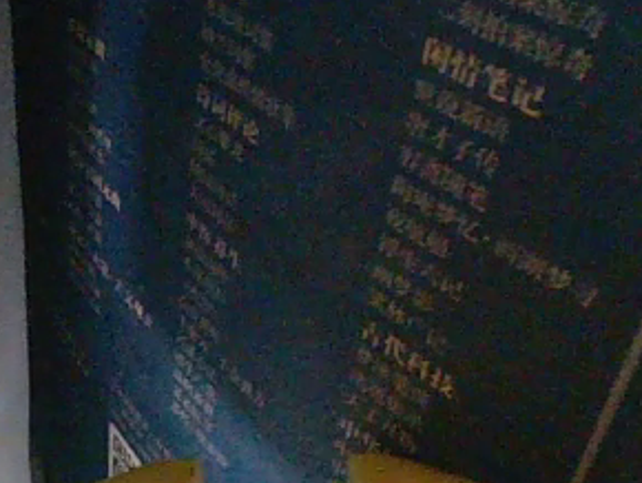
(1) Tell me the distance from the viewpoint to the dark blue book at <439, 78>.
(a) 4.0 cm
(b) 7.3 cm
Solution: b
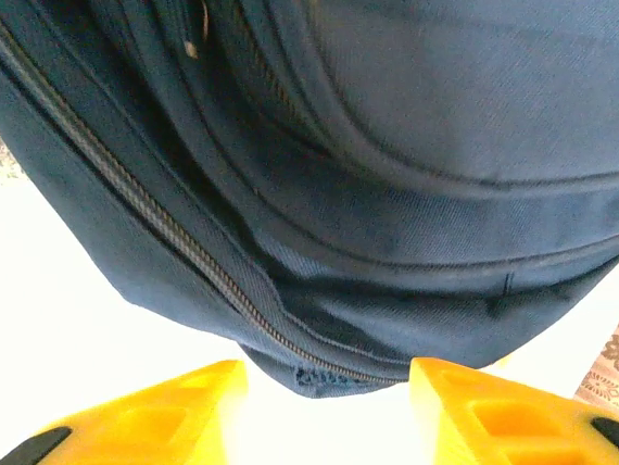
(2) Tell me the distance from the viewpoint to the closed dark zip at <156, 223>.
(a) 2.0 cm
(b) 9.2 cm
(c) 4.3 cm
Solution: b
